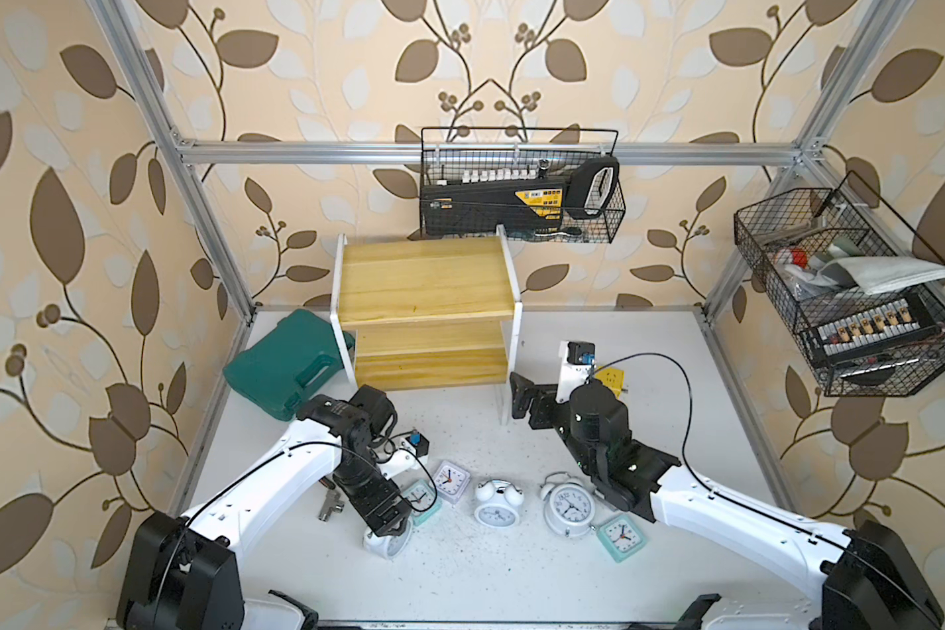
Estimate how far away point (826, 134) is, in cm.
88.4
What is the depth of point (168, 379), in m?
0.96
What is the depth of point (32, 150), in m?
0.64
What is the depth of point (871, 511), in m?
0.81
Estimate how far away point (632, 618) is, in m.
0.79
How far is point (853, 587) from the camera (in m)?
0.41
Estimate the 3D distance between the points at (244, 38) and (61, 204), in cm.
39.2
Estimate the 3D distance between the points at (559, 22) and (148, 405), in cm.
96.3
